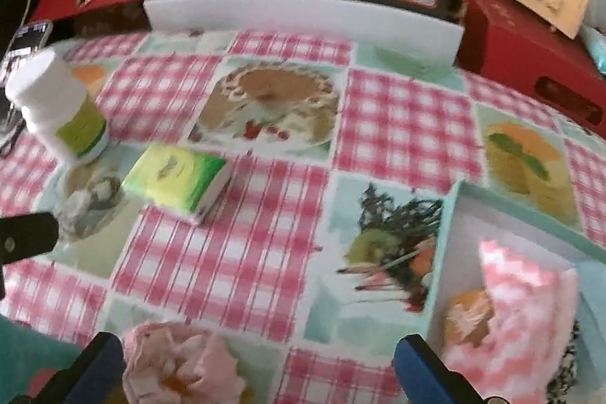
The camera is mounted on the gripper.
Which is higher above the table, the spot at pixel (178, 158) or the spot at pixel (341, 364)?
The one that's higher is the spot at pixel (178, 158).
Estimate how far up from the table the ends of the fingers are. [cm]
The fingertips are 5.8 centimeters off the table.
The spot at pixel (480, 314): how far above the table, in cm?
Measured up from the table, the spot at pixel (480, 314) is at 2.3 centimeters.
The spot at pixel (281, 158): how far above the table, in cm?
Measured up from the table, the spot at pixel (281, 158) is at 0.0 centimeters.
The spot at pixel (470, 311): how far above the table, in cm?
Measured up from the table, the spot at pixel (470, 311) is at 2.1 centimeters.
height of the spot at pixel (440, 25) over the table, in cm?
The spot at pixel (440, 25) is 2.7 centimeters above the table.
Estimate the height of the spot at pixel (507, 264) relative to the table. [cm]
The spot at pixel (507, 264) is 4.5 centimeters above the table.
